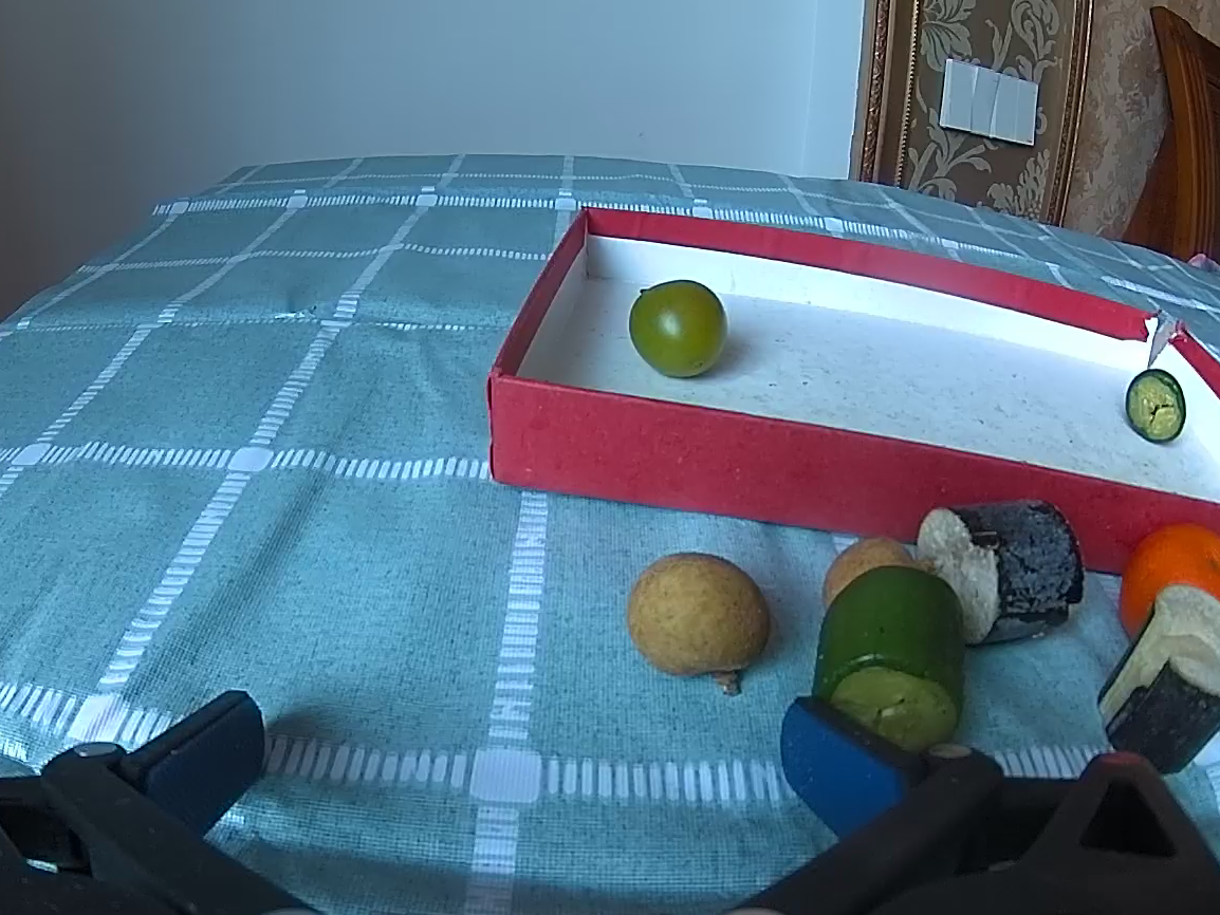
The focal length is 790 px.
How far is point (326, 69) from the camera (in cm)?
71.2
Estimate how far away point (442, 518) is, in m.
0.215
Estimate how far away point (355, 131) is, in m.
0.759
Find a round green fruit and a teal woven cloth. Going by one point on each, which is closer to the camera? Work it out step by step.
Round green fruit: pixel (679, 328), depth ≈ 26.0 cm
Teal woven cloth: pixel (208, 470), depth ≈ 23.2 cm
Depths: 23.2 < 26.0
Closer: teal woven cloth
